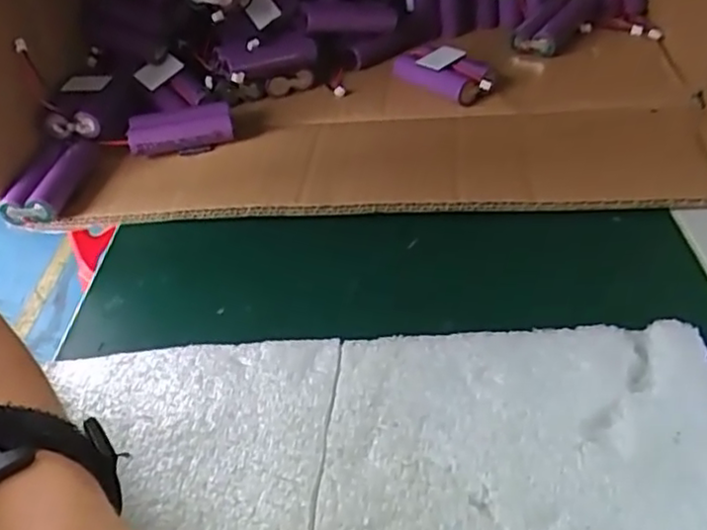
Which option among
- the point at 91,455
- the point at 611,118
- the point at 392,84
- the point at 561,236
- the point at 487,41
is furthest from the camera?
the point at 487,41

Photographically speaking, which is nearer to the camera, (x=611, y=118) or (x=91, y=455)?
(x=91, y=455)

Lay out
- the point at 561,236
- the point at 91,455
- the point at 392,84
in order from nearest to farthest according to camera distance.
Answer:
the point at 91,455 < the point at 561,236 < the point at 392,84

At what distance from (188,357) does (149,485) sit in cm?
6.1

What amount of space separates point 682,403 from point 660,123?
0.765 feet

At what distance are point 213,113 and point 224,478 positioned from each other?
26.3 cm

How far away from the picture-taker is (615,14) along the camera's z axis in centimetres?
51.8

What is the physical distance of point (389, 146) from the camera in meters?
0.417

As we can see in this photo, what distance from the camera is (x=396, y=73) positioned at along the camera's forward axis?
473mm

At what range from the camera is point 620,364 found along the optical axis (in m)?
0.258

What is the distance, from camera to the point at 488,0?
1.749 feet

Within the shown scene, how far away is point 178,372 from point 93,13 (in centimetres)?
32.9

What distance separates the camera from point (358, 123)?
0.442 meters

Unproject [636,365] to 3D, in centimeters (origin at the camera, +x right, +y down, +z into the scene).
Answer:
(10.7, 3.8, 25.9)

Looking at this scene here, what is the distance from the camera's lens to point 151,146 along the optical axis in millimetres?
419

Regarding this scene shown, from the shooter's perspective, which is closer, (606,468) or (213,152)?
(606,468)

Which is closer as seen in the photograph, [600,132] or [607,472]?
[607,472]

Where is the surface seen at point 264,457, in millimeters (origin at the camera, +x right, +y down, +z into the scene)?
(-32, 70, 242)

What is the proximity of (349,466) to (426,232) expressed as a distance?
0.492 ft

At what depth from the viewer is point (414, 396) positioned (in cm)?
25.7

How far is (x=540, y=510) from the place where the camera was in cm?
21.8

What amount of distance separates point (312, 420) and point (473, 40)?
0.367 metres

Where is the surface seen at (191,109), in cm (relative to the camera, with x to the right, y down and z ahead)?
(-10.6, -10.1, 43.4)
